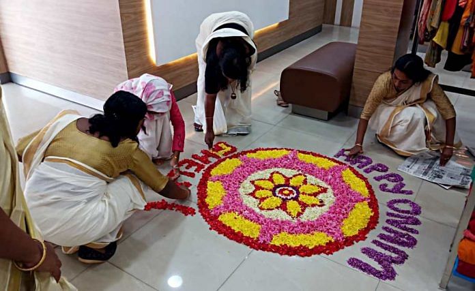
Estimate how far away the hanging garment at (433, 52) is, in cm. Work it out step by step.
Endpoints: (435, 42), (428, 66)
Actual size ≈ 17.4 cm
Size in pixels = √((435 − 428)² + (66 − 42)²) = 25 px
Focal length ≈ 400 px
Depth = focal length × actual size ÷ size in pixels = 400 × 17.4 ÷ 25 = 278.4 cm
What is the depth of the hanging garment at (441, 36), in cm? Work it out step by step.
Endpoints: (446, 21), (442, 48)
Actual size ≈ 17.8 cm
Size in pixels = √((446 − 442)² + (48 − 21)²) = 27 px
Depth = focal length × actual size ÷ size in pixels = 400 × 17.8 ÷ 27 = 263.7 cm
